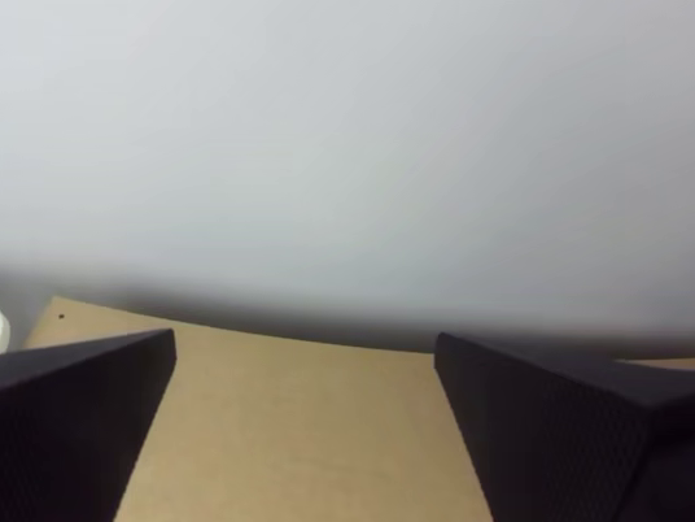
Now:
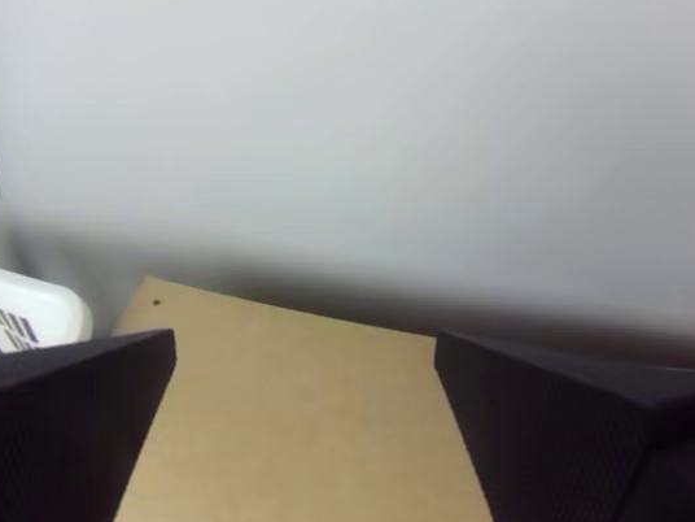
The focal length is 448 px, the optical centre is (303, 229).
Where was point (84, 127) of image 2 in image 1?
[3, 171]
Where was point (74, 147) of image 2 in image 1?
out of view
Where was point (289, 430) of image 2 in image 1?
[167, 412]
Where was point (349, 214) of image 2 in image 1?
[221, 241]
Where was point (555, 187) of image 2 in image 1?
[396, 209]
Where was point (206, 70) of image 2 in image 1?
[100, 123]
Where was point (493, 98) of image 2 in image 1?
[331, 137]
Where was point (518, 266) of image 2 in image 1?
[373, 280]
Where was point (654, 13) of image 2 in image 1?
[475, 52]
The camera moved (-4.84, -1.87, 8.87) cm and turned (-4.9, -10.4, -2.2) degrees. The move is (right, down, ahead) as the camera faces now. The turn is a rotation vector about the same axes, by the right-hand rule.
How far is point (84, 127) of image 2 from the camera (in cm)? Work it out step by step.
Match in image 1: (3, 171)
Lens distortion: too large to triangulate
Estimated depth ≈ 47.9 cm
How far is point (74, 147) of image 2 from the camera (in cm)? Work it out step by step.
Match in image 1: out of view, so can't triangulate
Estimated depth ≈ 50.2 cm
